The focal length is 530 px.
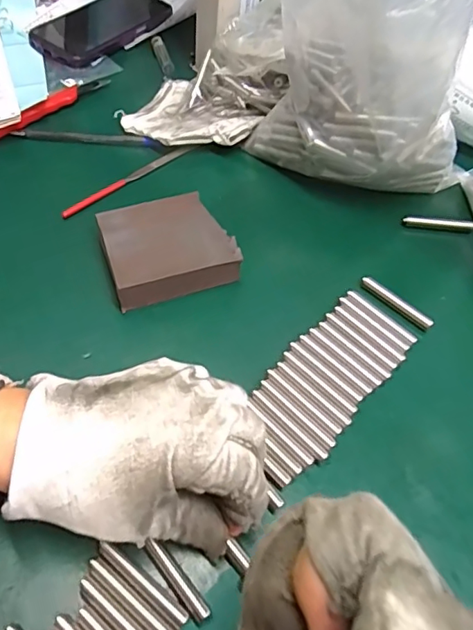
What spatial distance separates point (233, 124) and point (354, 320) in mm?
195

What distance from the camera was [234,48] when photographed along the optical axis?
0.439 m

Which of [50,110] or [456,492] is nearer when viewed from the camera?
[456,492]

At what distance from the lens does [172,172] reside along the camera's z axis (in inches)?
16.60

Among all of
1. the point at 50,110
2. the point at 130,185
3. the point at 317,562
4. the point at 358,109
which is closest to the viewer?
the point at 317,562

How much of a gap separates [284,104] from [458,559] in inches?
11.98

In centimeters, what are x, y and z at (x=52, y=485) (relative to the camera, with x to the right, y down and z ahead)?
(-7.4, 6.6, 21.6)

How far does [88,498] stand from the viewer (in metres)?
0.220

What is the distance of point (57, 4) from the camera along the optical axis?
53.4 cm

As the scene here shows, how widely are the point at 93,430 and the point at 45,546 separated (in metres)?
0.075

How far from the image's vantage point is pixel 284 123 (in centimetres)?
39.9

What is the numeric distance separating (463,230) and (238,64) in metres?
0.229

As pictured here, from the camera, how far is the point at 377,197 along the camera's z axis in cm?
42.0

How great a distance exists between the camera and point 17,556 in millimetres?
253

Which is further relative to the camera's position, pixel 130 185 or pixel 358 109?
pixel 130 185

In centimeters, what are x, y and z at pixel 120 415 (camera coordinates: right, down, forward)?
(-5.0, 4.1, 22.8)

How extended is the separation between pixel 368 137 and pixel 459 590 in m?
0.253

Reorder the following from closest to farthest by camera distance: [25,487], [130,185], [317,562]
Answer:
[317,562]
[25,487]
[130,185]

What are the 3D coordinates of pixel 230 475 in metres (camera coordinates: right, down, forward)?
(-0.004, 0.064, 0.234)

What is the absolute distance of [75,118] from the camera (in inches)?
18.43

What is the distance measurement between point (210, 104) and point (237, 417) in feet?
1.038

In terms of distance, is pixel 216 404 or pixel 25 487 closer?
pixel 25 487

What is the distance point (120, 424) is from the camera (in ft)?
0.740
